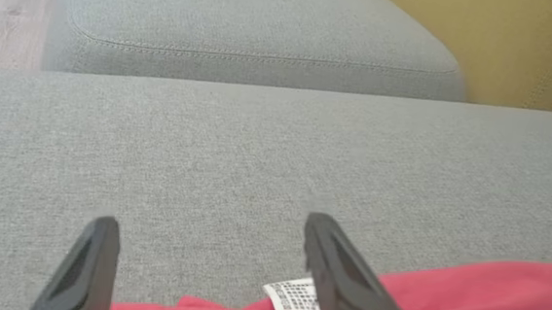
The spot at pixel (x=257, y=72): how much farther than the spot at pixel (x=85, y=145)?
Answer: Around 29.9 centimeters, I think.
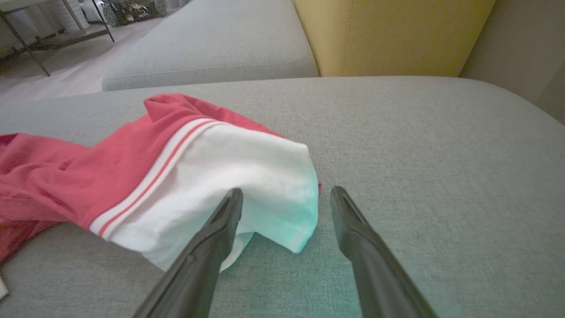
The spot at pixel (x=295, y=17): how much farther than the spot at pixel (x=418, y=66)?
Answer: Around 31.1 centimeters, I think.
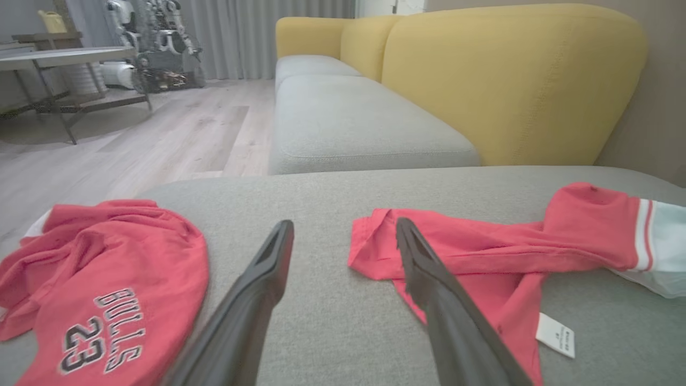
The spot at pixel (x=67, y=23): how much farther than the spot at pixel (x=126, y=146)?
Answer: Around 61.6 centimeters, I think.
